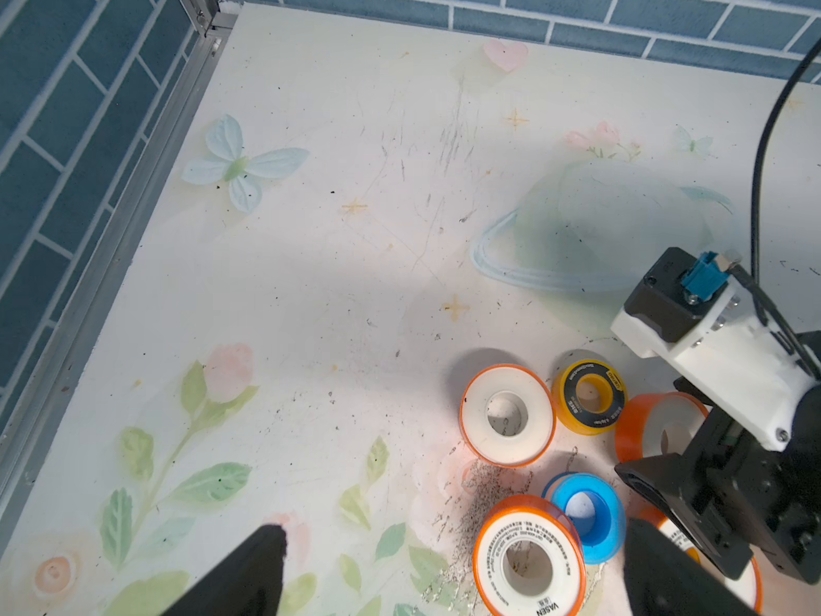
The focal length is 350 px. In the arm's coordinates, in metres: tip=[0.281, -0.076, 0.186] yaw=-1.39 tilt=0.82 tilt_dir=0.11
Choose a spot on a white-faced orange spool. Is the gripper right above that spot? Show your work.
White-faced orange spool: at (529, 561)
Spot straight below the gripper: (433, 486)
Offset right in the image ≈ 0.070 m
Offset up in the image ≈ -0.046 m
Image right, in the arm's axes = (cos(yaw), sin(yaw)) = (cos(-1.39), sin(-1.39)) = (0.180, -0.984)
Image up, in the arm's axes = (-sin(yaw), cos(yaw)) = (0.984, 0.180)
Move = offset right · image right + offset up · image up = 0.070 · (0.180, -0.984) + (-0.046) · (0.984, 0.180) = (-0.033, -0.077) m
Target = tip + move = (0.281, -0.076) + (-0.033, -0.077) = (0.248, -0.153) m
Distance to move = √((-0.033)² + (-0.077)²) = 0.084 m
Lined up (within 0.02 m)? 0.084 ≥ 0.02, so no
